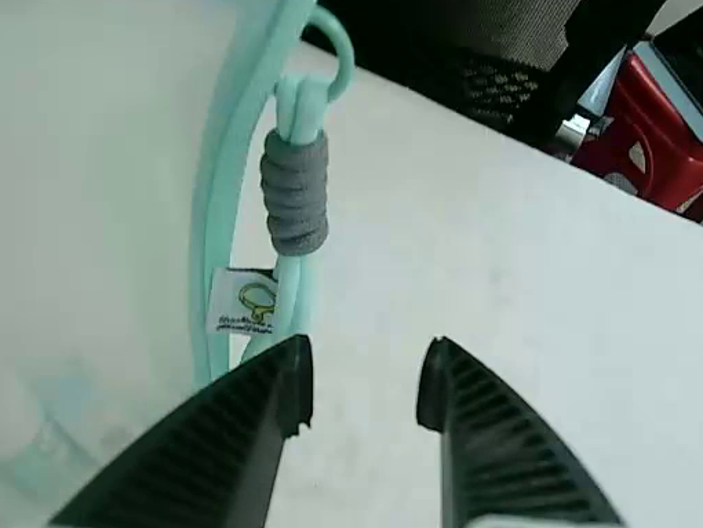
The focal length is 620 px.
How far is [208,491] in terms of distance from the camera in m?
0.09

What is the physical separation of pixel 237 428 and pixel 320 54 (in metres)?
0.33

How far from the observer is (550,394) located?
29.8 cm

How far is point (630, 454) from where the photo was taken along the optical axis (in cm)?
29.2

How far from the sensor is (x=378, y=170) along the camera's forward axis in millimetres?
352

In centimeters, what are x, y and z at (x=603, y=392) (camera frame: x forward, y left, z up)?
(30.7, -12.5, -6.4)

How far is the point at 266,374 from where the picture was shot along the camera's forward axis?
4.78 inches

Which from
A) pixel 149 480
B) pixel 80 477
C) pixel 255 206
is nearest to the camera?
pixel 149 480

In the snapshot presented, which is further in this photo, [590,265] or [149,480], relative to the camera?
[590,265]

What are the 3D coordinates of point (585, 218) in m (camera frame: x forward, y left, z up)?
(0.374, -0.141, 0.027)

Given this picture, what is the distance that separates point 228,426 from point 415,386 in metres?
0.18

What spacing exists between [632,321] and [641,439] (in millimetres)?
67

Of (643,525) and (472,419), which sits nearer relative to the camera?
(472,419)

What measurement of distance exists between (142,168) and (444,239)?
15.9 centimetres

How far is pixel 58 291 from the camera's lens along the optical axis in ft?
0.87

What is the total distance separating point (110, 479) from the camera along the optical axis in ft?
0.30

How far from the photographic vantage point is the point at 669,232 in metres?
0.39

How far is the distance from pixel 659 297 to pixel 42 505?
32.2 cm

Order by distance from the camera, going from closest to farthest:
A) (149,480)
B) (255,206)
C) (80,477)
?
(149,480), (80,477), (255,206)

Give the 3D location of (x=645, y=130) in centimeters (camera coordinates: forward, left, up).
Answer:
(96.7, -45.8, 20.8)

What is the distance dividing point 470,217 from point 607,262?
0.279 ft

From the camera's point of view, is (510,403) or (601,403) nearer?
(510,403)

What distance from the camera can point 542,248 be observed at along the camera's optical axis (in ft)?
1.15
